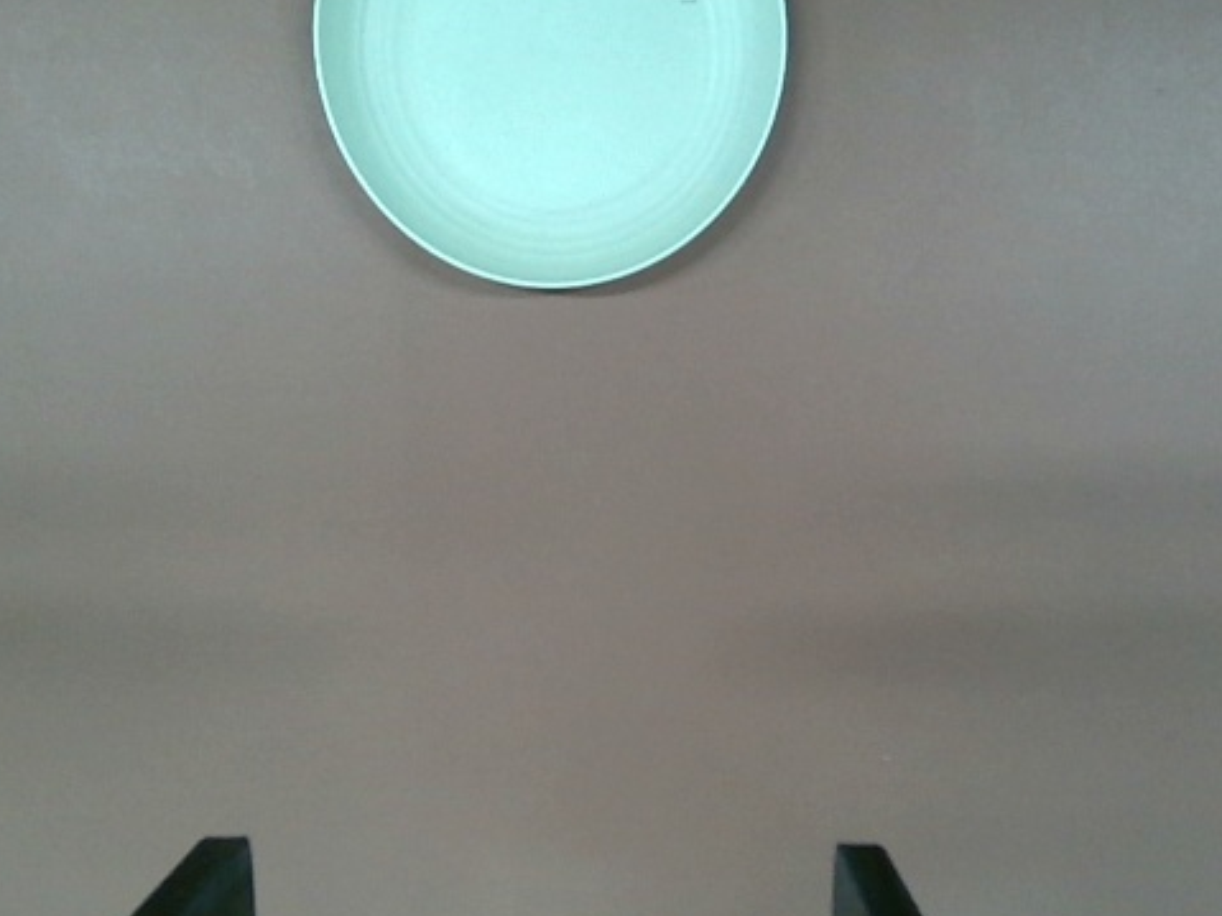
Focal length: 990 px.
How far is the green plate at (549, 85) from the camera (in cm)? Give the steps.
Real size ≈ 22.3 cm
Edges: (320, 90), (781, 90)
Size in pixels = 781 − 320 = 461 px
Depth = focal length × real size ÷ size in pixels = 990 × 22.3 ÷ 461 = 47.9 cm
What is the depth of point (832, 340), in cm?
51.8
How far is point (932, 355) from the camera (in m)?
0.518
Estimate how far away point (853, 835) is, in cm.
57.8
